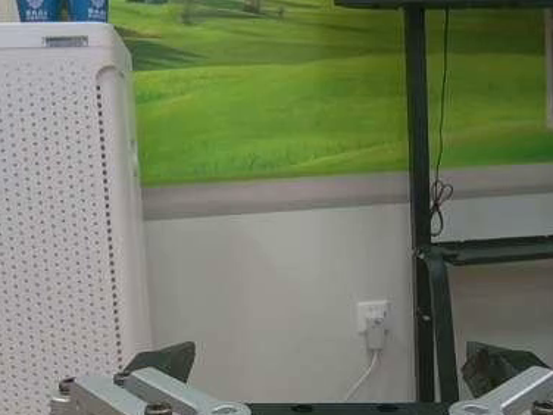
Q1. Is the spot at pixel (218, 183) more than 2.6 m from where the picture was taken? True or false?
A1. false

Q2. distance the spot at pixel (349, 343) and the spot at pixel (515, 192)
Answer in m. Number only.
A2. 0.61

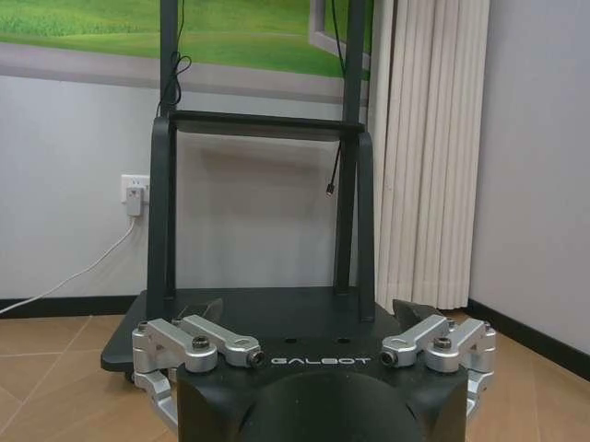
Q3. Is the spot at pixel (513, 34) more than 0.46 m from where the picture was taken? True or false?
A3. true

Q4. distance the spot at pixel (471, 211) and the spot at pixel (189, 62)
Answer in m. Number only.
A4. 1.00

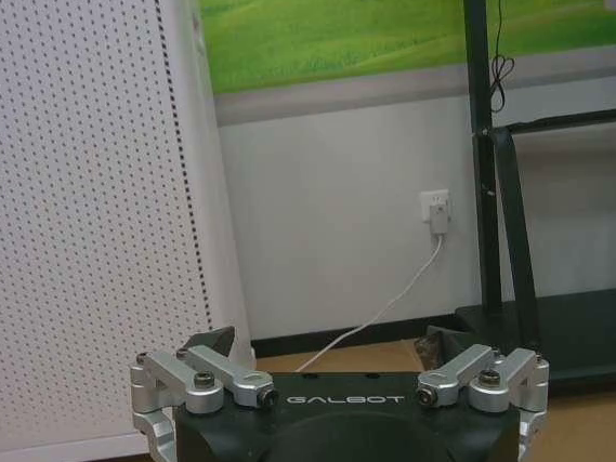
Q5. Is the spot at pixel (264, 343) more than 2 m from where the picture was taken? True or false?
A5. false

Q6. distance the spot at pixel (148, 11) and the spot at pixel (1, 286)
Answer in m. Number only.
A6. 0.53

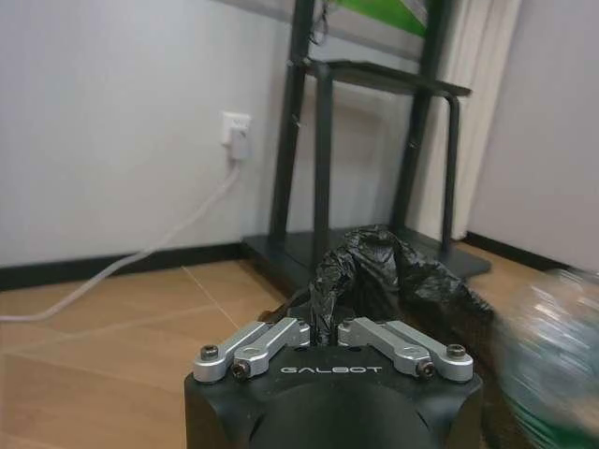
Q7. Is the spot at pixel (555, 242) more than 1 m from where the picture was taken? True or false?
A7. true

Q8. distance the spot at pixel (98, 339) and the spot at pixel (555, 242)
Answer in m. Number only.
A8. 1.51

